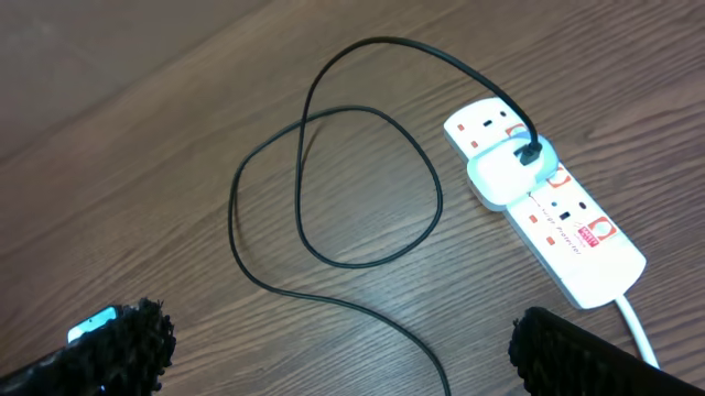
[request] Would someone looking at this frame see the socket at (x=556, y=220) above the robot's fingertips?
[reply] Yes.
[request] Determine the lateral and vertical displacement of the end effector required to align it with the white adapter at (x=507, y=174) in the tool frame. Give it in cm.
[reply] It's 12.8 cm right and 3.4 cm down.
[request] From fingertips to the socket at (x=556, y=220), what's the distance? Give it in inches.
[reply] Roughly 10.6 in.
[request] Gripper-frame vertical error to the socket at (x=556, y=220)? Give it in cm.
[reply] Go 7.2 cm down.
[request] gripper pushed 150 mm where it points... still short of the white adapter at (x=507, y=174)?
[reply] yes
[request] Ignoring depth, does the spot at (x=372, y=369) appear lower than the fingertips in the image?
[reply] Yes.
